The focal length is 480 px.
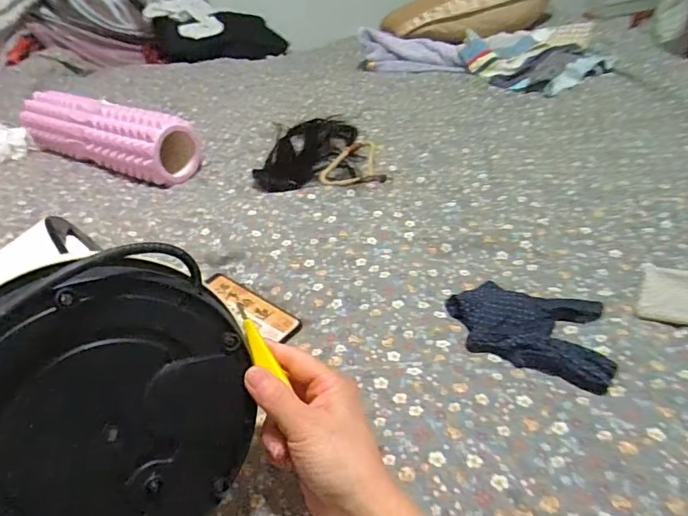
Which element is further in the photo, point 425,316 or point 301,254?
point 301,254

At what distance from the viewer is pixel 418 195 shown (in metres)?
0.715

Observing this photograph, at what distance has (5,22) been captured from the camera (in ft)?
6.190

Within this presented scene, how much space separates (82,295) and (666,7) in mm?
2220

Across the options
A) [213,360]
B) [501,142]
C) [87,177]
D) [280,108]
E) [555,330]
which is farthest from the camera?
[280,108]

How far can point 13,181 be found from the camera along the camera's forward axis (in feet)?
3.081

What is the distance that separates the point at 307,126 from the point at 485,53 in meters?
0.493

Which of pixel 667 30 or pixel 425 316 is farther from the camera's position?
pixel 667 30

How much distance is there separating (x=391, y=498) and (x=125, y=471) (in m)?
0.164

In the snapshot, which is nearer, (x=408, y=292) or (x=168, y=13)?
(x=408, y=292)

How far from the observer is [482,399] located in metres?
0.418

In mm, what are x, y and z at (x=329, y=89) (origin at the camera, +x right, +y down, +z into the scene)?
(-36, -415, 1188)

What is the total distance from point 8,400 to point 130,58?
2.273 m

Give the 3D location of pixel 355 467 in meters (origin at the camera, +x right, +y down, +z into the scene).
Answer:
(0.008, 0.132, 0.303)

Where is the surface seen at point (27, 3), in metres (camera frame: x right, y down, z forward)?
(-1.325, -1.065, 2.019)

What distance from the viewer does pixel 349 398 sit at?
1.107ft

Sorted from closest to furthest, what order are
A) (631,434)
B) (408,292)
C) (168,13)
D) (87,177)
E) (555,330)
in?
(631,434) < (555,330) < (408,292) < (87,177) < (168,13)

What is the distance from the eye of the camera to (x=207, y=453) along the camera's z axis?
1.073 feet

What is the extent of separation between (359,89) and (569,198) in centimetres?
66.5

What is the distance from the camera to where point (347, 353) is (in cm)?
49.0

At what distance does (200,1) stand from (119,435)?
2231 millimetres

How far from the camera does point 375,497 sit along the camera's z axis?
295 mm

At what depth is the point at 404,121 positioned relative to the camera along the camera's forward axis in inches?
37.84
